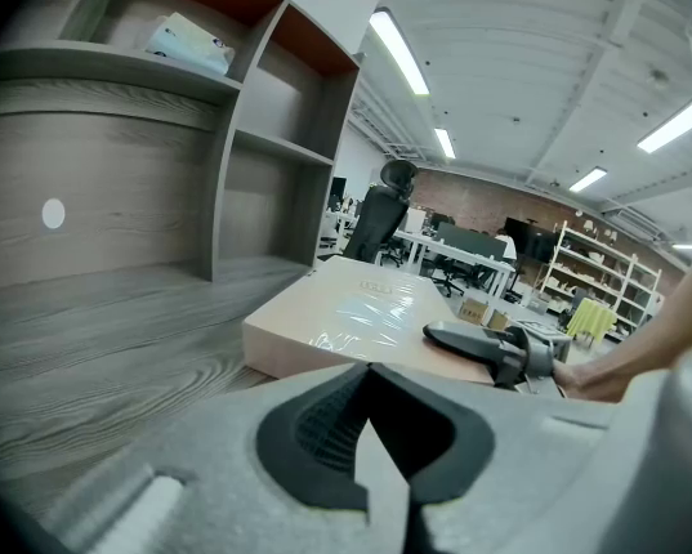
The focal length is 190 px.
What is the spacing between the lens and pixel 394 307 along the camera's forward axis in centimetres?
26.6

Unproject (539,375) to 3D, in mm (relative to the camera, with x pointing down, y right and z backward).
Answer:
(109, 199, -135)

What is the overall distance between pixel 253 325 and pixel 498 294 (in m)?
2.451

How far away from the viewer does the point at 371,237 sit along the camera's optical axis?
1.151 meters

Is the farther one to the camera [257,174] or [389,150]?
[389,150]

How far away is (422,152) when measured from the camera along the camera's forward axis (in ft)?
12.305

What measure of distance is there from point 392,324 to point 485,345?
4.12 inches

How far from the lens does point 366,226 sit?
1.038 m

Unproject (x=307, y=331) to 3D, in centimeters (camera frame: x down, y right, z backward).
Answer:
(5.2, -3.7, -18.4)

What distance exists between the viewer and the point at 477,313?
1909mm

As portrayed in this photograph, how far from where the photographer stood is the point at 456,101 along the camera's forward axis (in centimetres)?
187.6

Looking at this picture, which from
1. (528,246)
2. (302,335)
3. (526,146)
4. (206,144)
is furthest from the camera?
(528,246)

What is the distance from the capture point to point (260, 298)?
326 mm

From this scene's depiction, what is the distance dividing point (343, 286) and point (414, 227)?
7.368ft

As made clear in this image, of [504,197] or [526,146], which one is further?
[504,197]

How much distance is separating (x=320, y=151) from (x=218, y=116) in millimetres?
249

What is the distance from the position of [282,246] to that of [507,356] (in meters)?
0.572

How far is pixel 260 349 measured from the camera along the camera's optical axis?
0.180 m

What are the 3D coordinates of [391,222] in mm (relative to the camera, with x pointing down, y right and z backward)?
(-347, 280, -1176)

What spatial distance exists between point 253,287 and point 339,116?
0.443 m

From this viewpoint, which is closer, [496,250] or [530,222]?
[496,250]

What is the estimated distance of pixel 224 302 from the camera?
0.290 meters

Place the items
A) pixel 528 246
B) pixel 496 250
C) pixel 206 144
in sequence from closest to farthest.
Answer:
pixel 206 144, pixel 496 250, pixel 528 246
